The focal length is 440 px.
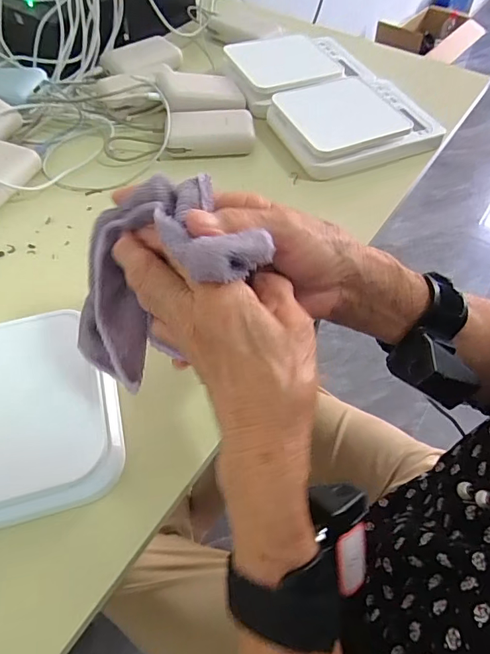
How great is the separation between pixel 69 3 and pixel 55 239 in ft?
1.107

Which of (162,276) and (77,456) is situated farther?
(77,456)

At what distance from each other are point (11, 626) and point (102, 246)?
0.238m

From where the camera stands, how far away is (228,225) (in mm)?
234

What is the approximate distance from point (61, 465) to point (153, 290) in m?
0.131

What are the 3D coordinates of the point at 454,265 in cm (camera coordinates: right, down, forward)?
(67.8, -19.8, 142.1)

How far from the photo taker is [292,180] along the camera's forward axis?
0.488m

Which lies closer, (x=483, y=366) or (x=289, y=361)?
(x=289, y=361)

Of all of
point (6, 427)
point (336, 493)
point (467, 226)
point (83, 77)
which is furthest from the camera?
point (467, 226)

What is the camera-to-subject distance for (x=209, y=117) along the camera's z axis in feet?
1.676

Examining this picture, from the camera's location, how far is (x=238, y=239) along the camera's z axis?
219 millimetres

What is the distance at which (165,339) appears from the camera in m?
0.280

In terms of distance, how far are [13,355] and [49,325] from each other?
3.3cm

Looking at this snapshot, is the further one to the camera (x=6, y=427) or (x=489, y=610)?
(x=6, y=427)

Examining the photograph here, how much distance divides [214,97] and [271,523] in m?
0.491

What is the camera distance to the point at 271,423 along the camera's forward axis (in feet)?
0.693

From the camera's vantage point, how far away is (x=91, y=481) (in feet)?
0.930

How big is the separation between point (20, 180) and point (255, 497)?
43.6cm

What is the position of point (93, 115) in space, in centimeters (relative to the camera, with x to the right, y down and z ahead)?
(-18.5, -25.7, 53.4)

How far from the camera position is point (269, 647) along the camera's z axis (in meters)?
0.199

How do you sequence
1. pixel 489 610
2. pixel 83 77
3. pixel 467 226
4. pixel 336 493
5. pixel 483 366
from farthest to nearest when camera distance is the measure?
pixel 467 226, pixel 83 77, pixel 483 366, pixel 336 493, pixel 489 610

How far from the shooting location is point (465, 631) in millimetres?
205

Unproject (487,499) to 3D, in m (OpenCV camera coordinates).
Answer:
(0.142, 0.101, 0.257)
